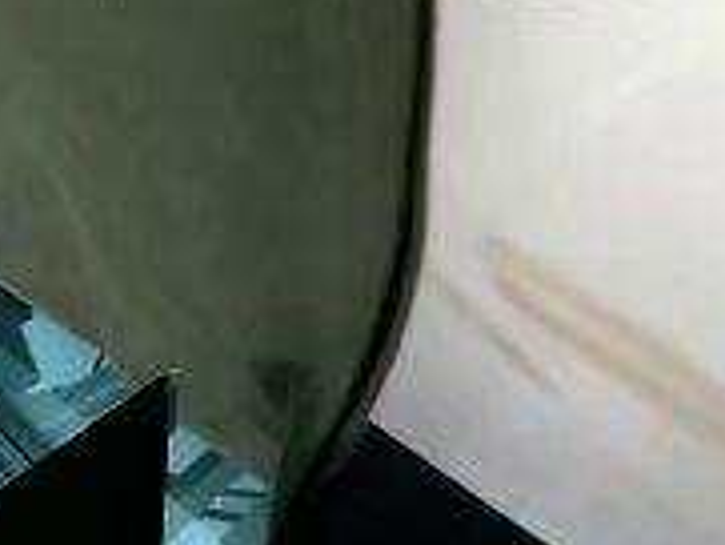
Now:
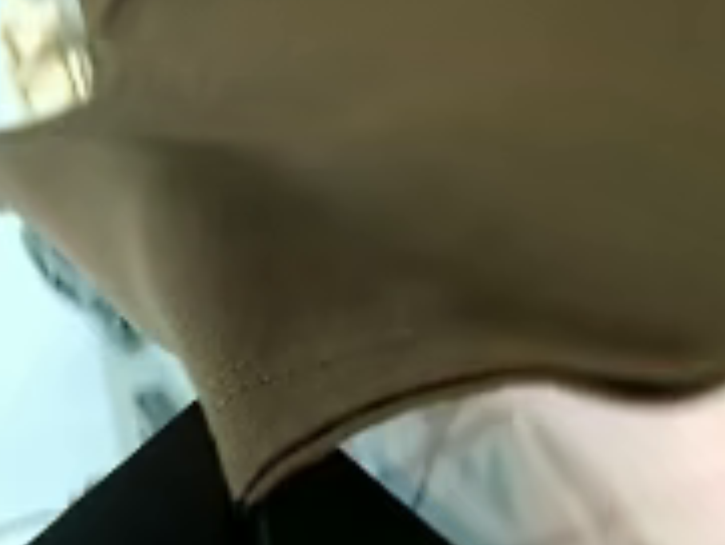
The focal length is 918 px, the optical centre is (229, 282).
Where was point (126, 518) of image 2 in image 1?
on the gripper
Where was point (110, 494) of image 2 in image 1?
on the gripper
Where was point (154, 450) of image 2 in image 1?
on the gripper
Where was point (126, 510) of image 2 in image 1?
on the gripper
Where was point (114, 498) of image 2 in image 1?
on the gripper
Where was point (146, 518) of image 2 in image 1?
on the gripper
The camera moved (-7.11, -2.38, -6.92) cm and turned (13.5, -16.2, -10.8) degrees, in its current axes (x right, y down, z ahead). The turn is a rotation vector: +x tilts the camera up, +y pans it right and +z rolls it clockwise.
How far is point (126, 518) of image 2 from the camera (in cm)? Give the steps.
Same point in image 1: it moves with the camera, so can't triangulate
Depth by eye ≈ 13.1 cm
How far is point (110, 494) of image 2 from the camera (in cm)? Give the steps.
Same point in image 1: it moves with the camera, so can't triangulate
Depth by eye ≈ 13.9 cm
